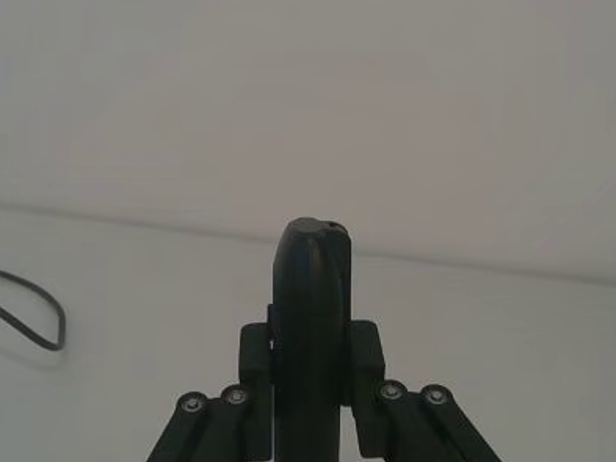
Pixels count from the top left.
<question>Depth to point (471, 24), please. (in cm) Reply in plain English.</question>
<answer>The z-distance from the camera to point (471, 24) is 46.7 cm.</answer>
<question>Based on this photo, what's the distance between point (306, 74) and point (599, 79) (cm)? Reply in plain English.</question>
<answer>The estimated distance from point (599, 79) to point (306, 74) is 22.4 cm.</answer>
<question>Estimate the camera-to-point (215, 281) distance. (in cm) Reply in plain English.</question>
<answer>From where the picture was taken, point (215, 281) is about 48.6 cm away.</answer>
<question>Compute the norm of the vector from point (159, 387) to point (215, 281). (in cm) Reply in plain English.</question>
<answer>The real-world distance between point (159, 387) and point (215, 281) is approximately 11.7 cm.</answer>
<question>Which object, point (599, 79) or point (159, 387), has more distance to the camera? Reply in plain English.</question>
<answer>Between point (159, 387) and point (599, 79), the one that lies farther from the camera is point (599, 79).</answer>
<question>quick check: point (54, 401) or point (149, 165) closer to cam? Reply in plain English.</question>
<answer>Of the two, point (54, 401) and point (149, 165), the one nearest the camera is point (54, 401).</answer>
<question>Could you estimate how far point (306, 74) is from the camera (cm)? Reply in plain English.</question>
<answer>In camera coordinates, point (306, 74) has a depth of 51.2 cm.</answer>
